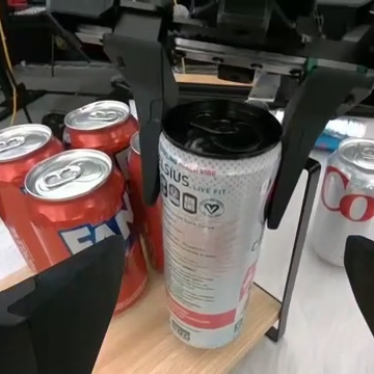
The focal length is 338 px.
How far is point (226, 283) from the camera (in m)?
0.18
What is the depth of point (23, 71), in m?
3.46
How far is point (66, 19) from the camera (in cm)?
16.7
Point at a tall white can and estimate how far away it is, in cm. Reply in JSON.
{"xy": [214, 234], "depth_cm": 15.6}
